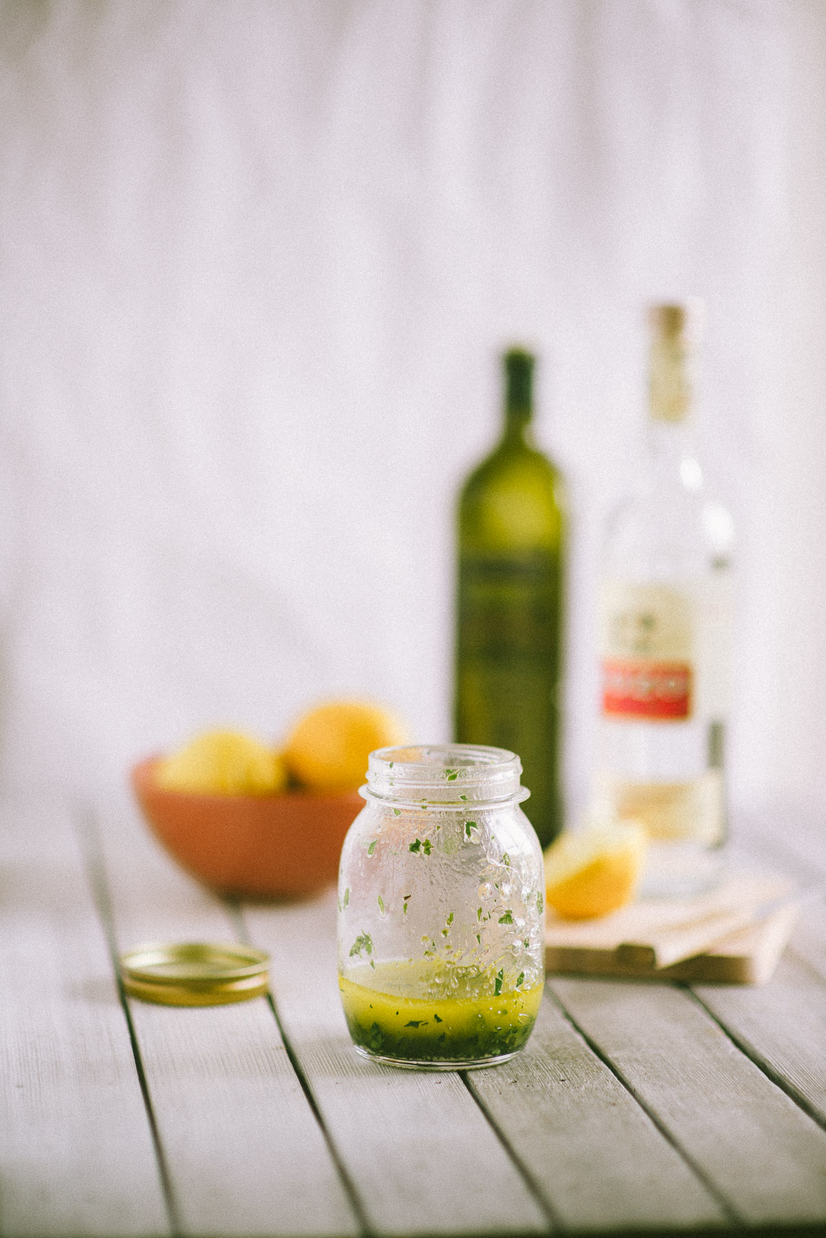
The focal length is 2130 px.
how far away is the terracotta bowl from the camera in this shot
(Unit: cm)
111.9 cm

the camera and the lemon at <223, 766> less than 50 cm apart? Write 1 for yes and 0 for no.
0

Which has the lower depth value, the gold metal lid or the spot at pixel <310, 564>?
The gold metal lid

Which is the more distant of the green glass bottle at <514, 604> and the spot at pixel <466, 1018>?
The green glass bottle at <514, 604>

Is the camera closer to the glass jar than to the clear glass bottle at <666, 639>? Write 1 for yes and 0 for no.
1

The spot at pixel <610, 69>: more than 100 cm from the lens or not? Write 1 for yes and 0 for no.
1

